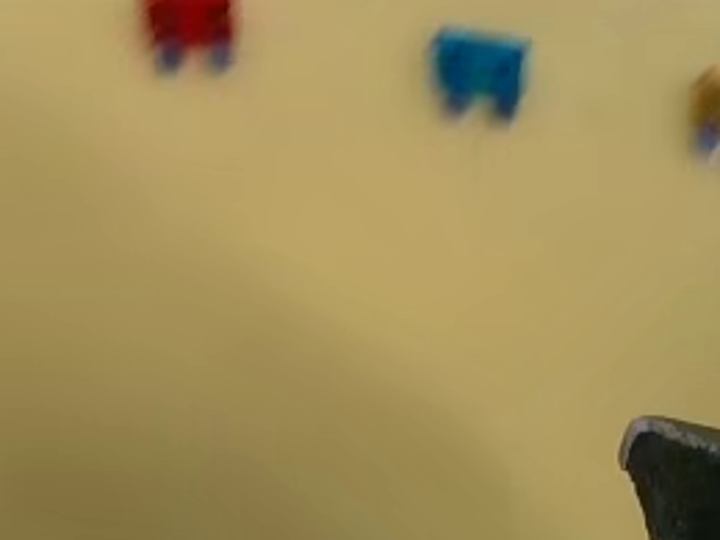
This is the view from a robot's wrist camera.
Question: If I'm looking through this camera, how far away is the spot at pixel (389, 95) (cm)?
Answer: That's 22.4 centimeters.

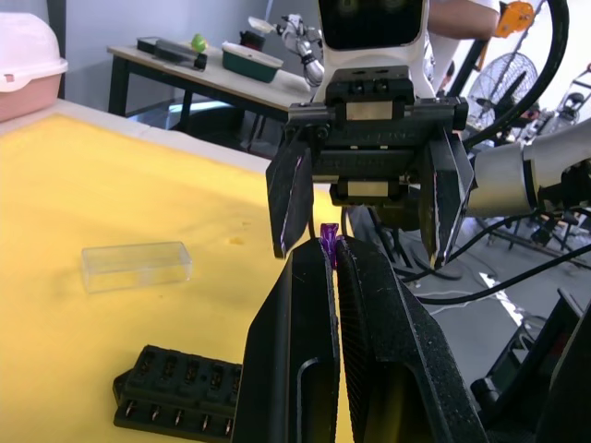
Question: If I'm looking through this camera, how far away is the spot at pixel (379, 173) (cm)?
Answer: That's 17.3 centimeters.

